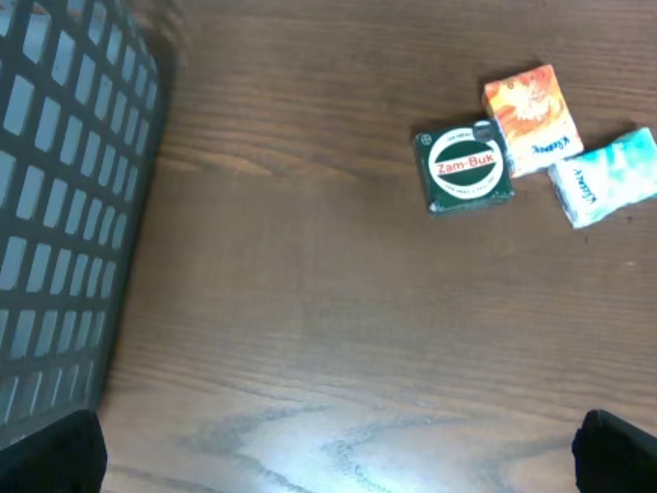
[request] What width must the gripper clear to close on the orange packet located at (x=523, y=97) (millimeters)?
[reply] I'd say 49 mm.
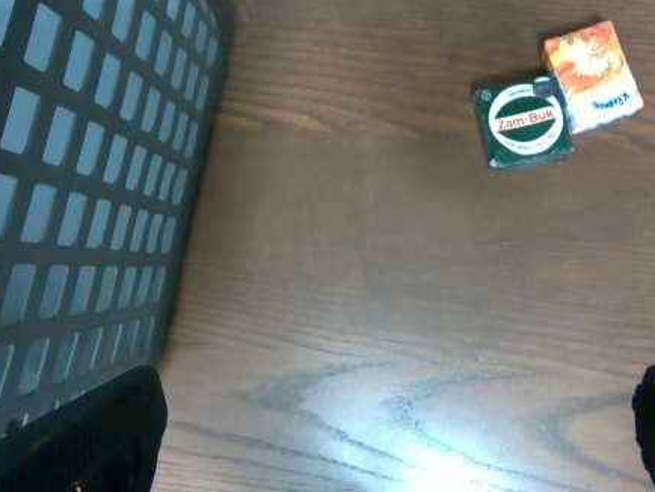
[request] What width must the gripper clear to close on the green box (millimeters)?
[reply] I'd say 66 mm.
